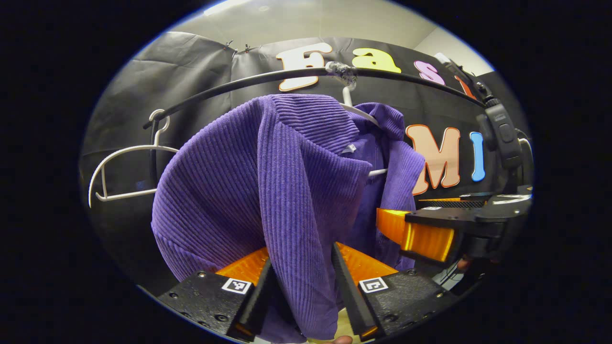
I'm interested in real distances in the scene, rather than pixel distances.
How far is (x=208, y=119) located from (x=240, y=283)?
1.903 feet

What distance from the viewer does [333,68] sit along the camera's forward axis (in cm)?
14.9

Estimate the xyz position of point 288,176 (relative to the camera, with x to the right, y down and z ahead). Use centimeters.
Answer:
(-1.1, 0.1, 9.5)

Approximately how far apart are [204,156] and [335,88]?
1.851 feet

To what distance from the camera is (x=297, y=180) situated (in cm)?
9.6

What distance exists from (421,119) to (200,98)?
67.1 centimetres

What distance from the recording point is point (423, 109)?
16.54 inches

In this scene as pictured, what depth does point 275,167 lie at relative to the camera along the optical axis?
0.094 metres

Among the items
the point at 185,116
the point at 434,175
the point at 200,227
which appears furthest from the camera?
the point at 434,175

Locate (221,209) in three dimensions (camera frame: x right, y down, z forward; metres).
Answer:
(-0.063, 0.028, 0.099)

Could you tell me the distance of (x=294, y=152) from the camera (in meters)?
0.100

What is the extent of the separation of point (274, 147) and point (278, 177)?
0.88 inches

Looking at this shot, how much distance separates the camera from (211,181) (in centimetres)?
9.2

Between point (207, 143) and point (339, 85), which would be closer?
point (207, 143)

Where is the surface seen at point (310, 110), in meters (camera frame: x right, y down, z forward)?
(0.004, -0.062, 0.119)

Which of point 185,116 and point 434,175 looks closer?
point 185,116

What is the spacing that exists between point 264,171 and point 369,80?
0.614 metres

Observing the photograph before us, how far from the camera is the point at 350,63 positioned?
0.456 m

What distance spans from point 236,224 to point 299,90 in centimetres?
59.2

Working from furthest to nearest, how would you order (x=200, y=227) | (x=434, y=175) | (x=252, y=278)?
(x=434, y=175) > (x=200, y=227) > (x=252, y=278)

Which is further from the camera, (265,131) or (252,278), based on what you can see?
(265,131)

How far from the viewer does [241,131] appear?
100 millimetres

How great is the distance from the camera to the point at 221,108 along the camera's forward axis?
0.482 m
